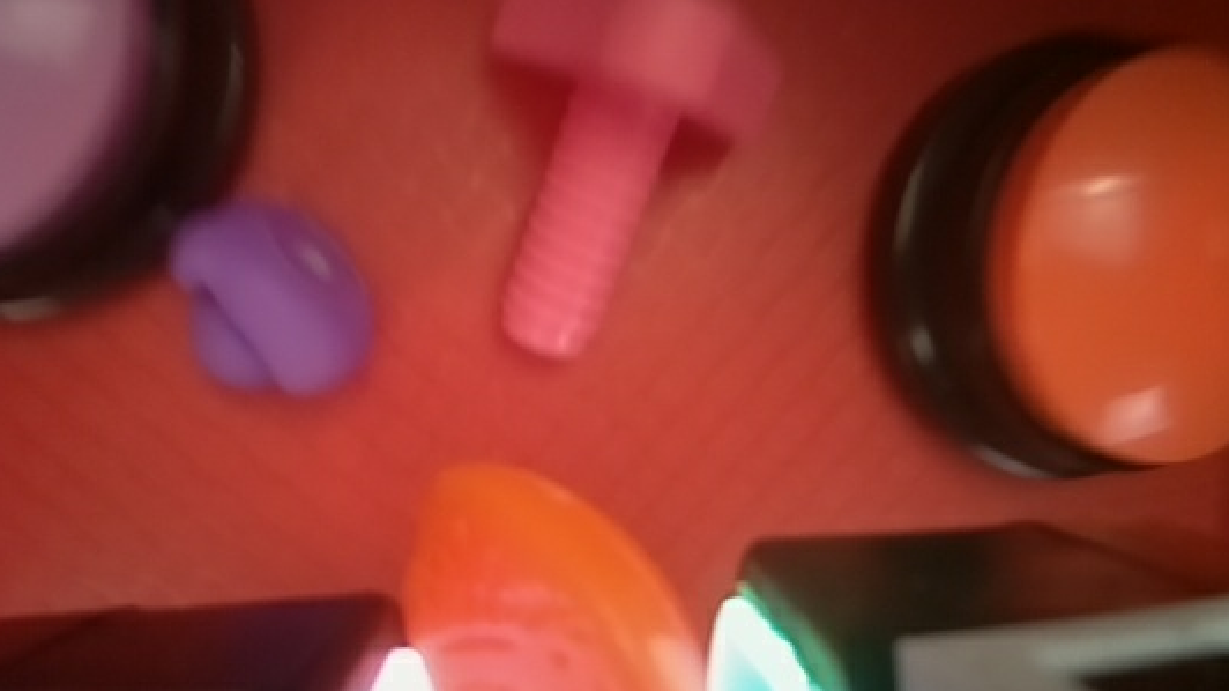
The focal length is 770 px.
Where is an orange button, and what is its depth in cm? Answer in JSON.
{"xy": [1156, 227], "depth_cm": 12.1}
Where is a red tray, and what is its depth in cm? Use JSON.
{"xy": [63, 465], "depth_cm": 13.6}
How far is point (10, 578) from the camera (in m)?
0.139
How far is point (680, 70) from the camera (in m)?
0.096
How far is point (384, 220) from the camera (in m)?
0.136
